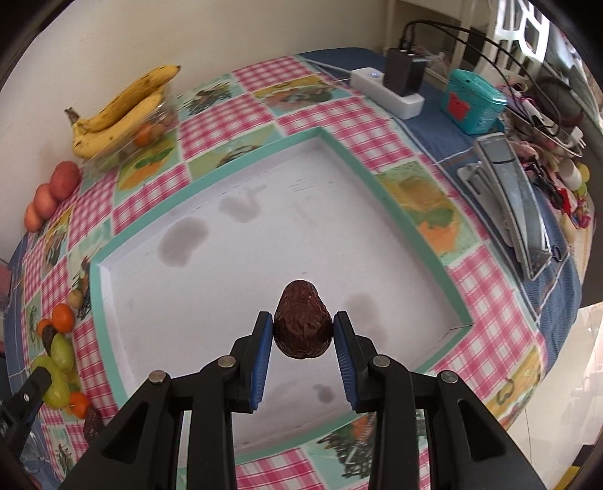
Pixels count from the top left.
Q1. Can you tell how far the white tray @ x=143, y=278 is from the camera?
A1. About 196 mm

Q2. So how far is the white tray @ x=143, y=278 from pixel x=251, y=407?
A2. About 199 mm

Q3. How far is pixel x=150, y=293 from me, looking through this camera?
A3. About 189 mm

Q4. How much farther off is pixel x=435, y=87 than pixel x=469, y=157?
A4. About 70 mm

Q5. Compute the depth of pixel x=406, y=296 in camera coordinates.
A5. About 172 mm

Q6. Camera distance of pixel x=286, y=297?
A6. About 127 mm

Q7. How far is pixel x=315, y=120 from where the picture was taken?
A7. About 244 mm

